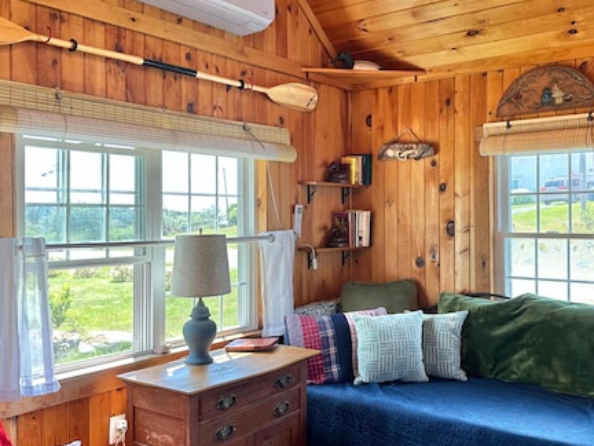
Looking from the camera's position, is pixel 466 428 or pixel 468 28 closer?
pixel 466 428

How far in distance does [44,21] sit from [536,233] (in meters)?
2.69

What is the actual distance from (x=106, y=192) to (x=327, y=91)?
165 centimetres

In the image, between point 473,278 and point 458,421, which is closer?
point 458,421

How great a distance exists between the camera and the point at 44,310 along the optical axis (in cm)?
245

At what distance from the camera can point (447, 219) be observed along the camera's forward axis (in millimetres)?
3670

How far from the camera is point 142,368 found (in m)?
2.89

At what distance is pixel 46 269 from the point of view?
2.46 meters

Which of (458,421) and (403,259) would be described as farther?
(403,259)

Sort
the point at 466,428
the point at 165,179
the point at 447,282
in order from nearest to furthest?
the point at 466,428 < the point at 165,179 < the point at 447,282

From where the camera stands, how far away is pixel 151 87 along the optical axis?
114 inches

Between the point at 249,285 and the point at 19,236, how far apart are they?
1324 millimetres

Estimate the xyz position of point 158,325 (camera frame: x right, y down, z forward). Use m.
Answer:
(-0.66, 0.49, 3.02)

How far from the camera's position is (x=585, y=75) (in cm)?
313

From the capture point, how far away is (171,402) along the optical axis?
7.98 ft

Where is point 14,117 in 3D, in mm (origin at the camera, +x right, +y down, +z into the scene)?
(-1038, -389, 2348)

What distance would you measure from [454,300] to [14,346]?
2205 mm

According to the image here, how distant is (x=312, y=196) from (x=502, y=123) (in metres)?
1.21

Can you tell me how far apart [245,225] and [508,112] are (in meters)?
1.62

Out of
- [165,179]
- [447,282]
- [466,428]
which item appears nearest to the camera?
[466,428]

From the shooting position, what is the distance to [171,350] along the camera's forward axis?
3033 mm

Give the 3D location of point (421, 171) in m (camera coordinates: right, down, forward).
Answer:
(0.78, -0.32, 3.78)

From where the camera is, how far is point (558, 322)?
116 inches
